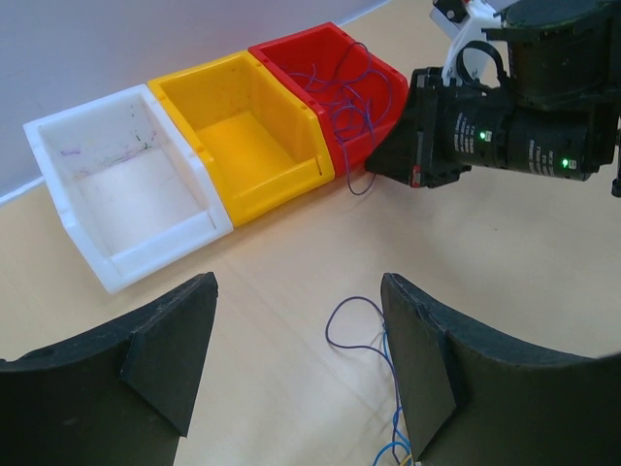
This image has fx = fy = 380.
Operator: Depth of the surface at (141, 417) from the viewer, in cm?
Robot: About 8.4 centimeters.
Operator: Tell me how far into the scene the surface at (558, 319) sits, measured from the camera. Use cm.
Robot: About 36.2 centimeters.
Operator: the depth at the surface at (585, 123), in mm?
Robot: About 242 millimeters.
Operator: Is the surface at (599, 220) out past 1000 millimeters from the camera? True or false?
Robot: False.
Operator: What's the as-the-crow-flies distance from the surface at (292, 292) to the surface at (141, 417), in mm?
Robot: About 280 millimeters.
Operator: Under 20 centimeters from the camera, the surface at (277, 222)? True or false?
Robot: False.
